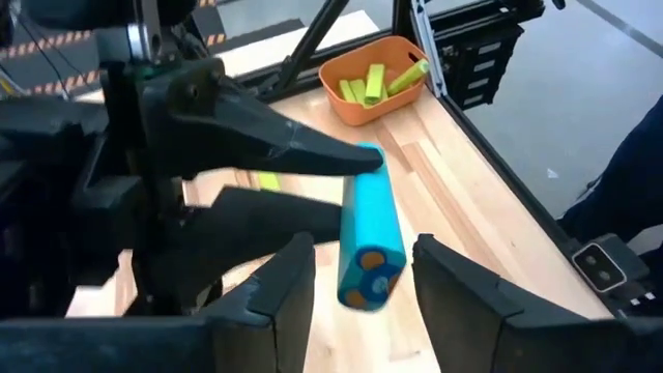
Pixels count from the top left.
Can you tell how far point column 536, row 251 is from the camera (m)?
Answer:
It's about 0.385 metres away.
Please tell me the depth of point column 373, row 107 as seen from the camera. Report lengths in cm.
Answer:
Roughly 49.2 centimetres.
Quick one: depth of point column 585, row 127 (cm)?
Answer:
154.8 centimetres or so.
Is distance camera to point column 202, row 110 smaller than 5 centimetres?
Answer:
No
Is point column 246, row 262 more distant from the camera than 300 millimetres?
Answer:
No
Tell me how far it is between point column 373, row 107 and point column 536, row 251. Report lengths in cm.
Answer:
Straight line: 28.2 centimetres.
